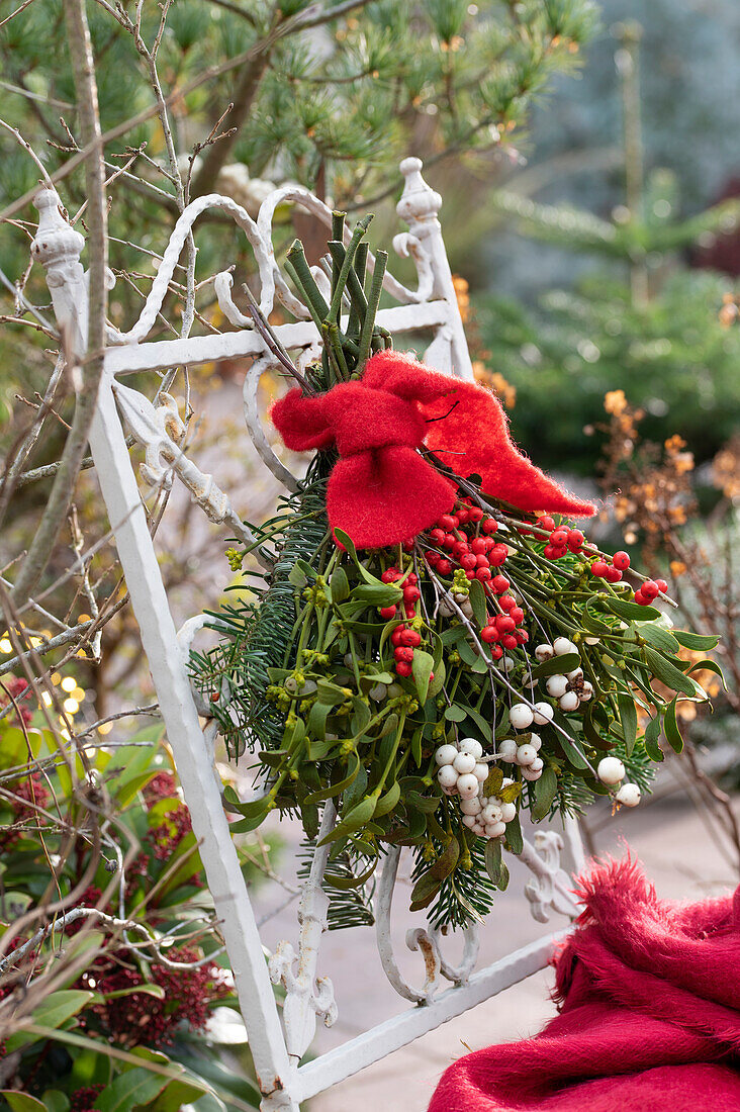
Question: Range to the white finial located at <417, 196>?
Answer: 1093 millimetres

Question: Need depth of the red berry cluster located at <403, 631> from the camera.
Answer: 860 millimetres

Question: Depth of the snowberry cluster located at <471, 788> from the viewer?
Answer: 857 millimetres

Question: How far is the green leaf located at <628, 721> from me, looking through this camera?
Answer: 904 millimetres

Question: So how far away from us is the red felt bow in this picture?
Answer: 888 millimetres

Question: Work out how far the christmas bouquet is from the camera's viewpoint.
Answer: 892 millimetres

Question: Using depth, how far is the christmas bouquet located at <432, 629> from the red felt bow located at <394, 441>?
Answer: 112 millimetres

